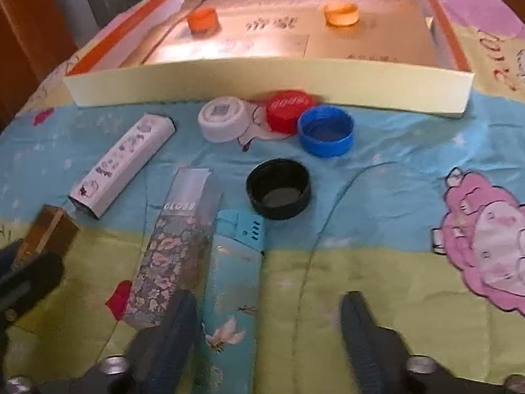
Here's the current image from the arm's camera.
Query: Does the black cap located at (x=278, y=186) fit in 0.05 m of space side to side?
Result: Yes
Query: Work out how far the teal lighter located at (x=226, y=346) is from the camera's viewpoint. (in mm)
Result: About 116 mm.
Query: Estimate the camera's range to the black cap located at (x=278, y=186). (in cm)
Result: The depth is 17 cm.
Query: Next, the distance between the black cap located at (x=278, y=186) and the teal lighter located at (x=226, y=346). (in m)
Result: That's roughly 0.08 m.
